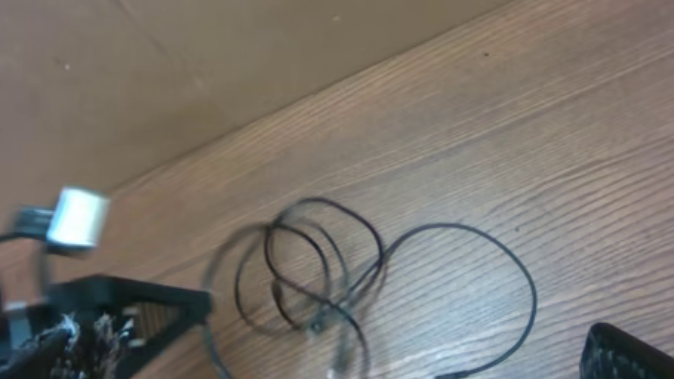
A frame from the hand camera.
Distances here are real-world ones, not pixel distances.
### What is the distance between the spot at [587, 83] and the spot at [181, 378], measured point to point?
61.2 cm

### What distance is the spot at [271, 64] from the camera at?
61.8 cm

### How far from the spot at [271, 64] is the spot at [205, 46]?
9.0 cm

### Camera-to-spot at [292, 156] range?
66.3 cm

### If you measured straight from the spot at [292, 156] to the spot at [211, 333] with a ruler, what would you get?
25.1 cm

